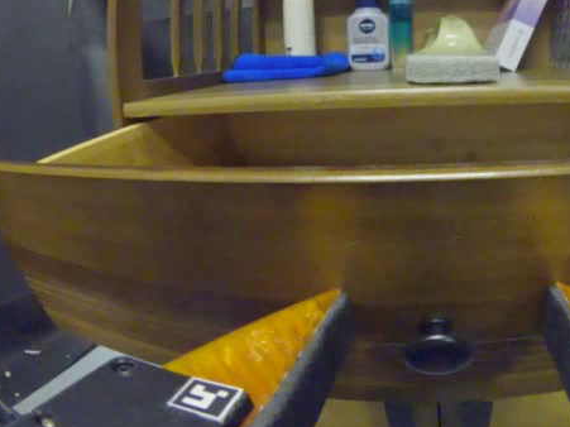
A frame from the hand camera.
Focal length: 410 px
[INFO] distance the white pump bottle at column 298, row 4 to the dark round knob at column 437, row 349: 521 millimetres.
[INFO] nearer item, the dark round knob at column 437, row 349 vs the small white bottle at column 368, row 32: The dark round knob.
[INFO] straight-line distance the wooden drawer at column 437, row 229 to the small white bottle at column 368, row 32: 492 millimetres.
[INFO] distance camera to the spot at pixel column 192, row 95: 366 millimetres.
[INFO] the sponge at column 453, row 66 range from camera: 255 millimetres.
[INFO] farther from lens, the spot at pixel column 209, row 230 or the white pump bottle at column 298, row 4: The white pump bottle at column 298, row 4.
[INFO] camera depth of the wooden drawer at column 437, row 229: 130 millimetres.
